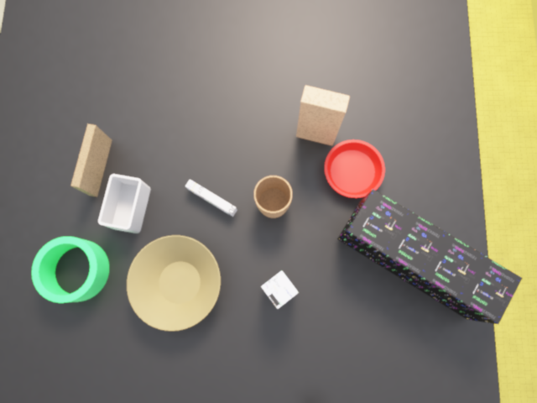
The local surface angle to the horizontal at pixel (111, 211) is 89 degrees.
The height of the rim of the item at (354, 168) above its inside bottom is 1.7 centimeters.
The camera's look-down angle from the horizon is 78 degrees.
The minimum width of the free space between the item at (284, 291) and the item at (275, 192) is 8.4 centimeters.
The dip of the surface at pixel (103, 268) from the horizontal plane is 90 degrees.
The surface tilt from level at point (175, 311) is 49 degrees.
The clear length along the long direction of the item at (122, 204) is 7.3 centimeters.
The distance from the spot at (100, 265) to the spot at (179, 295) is 12.8 centimeters.
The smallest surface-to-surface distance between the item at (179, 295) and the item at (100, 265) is 4.5 centimeters.
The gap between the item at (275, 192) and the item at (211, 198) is 3.3 centimeters.
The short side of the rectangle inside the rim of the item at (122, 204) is 4.3 centimeters.
